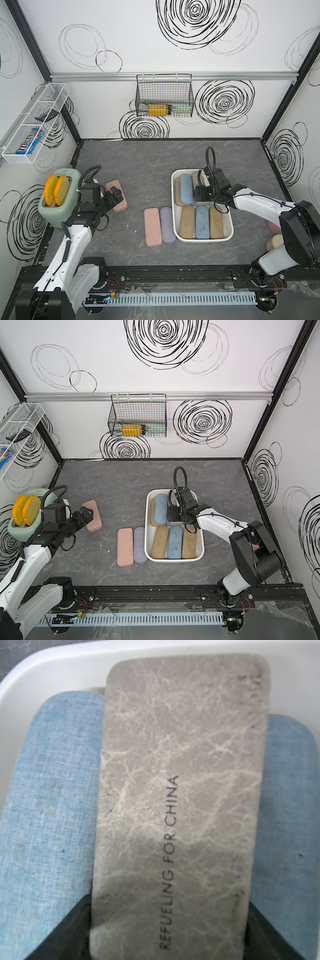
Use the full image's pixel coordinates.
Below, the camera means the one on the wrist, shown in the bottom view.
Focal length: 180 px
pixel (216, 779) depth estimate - 7.0 cm
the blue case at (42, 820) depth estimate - 9.5 cm
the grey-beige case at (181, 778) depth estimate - 7.2 cm
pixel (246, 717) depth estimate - 6.6 cm
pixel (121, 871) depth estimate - 7.7 cm
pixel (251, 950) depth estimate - 7.2 cm
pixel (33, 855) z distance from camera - 9.4 cm
